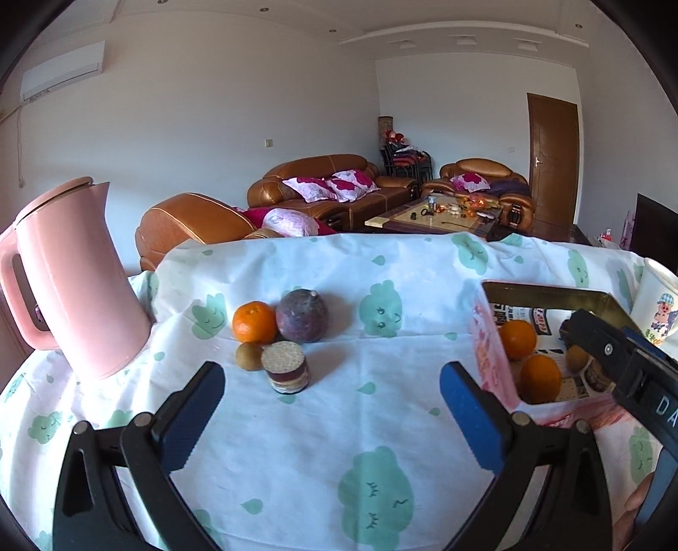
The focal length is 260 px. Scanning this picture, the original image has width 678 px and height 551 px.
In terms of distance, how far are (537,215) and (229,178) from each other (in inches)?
174.31

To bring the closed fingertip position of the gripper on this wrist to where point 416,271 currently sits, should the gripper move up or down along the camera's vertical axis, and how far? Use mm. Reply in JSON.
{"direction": "up", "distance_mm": 54}

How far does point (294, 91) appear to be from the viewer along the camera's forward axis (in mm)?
2457

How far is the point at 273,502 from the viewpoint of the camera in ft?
0.380

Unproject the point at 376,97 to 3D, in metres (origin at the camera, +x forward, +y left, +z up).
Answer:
(3.662, -0.795, 3.460)

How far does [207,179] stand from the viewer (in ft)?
6.817

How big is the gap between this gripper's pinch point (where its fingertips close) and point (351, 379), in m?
0.083

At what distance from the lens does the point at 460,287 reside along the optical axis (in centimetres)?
25.5

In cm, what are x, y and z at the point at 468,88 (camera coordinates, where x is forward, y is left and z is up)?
(278.3, -220.3, 324.4)

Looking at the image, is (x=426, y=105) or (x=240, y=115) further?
(x=426, y=105)

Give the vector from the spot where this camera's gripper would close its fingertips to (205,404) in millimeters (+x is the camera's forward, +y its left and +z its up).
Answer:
(-47, 47, -9)

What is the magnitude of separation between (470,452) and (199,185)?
2545mm

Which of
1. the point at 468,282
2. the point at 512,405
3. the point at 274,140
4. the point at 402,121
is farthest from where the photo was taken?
the point at 402,121

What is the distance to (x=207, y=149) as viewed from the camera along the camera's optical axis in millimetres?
1965

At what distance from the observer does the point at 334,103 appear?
9.883 ft

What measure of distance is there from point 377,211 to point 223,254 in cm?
251.7

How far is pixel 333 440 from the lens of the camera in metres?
0.155

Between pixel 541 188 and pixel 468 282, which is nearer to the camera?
pixel 468 282

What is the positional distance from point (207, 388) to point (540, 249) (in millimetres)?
371

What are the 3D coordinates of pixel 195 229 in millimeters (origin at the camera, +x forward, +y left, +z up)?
(988, 585, 259)

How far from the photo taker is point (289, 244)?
30.0 cm

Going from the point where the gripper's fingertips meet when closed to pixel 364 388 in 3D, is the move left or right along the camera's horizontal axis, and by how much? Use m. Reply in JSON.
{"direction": "right", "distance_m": 0.026}

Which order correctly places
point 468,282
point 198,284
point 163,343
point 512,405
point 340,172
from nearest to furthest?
point 512,405
point 163,343
point 468,282
point 198,284
point 340,172

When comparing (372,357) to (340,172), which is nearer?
(372,357)

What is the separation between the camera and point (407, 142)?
3.874m

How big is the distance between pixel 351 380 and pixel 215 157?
254.6 centimetres
